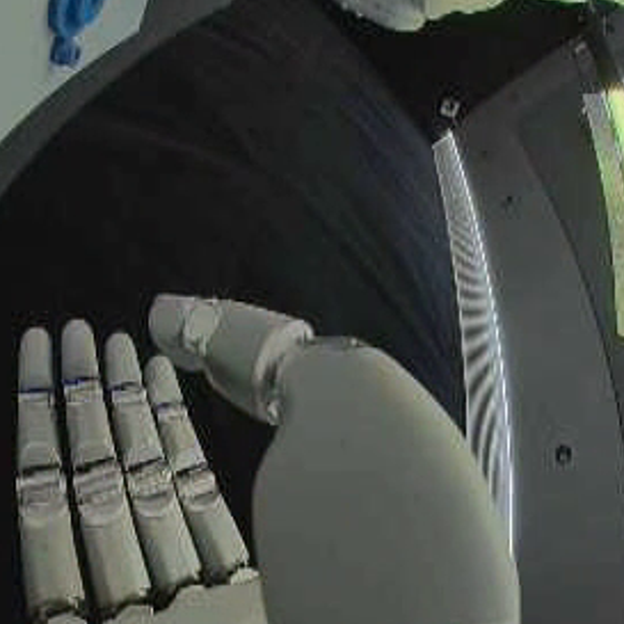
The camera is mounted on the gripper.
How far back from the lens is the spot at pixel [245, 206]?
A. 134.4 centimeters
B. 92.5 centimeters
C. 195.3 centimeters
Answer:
B. 92.5 centimeters
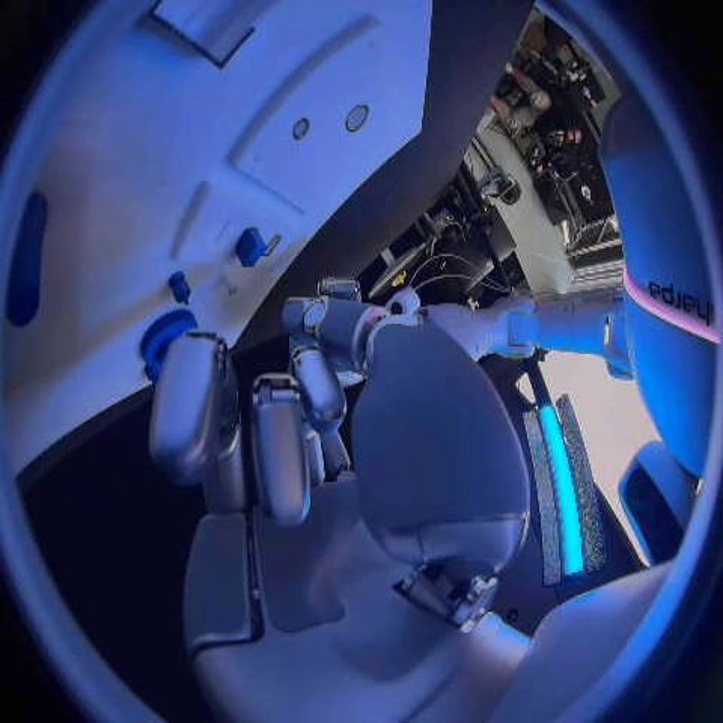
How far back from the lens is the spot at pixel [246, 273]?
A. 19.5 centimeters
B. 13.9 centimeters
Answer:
A. 19.5 centimeters
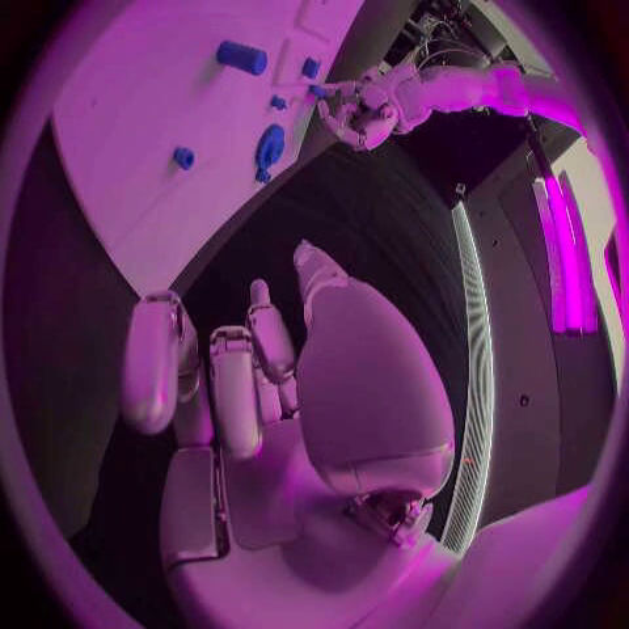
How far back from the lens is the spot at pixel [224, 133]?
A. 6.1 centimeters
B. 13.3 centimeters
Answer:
B. 13.3 centimeters
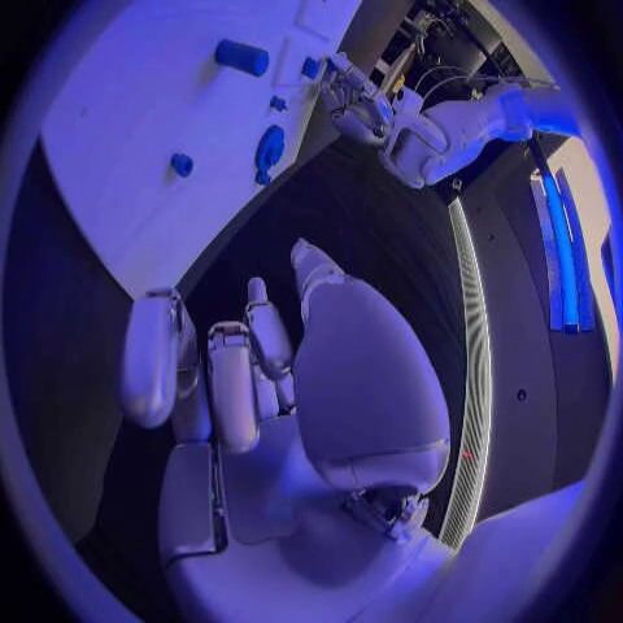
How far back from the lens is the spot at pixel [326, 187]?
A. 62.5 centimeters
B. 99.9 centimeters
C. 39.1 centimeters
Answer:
B. 99.9 centimeters
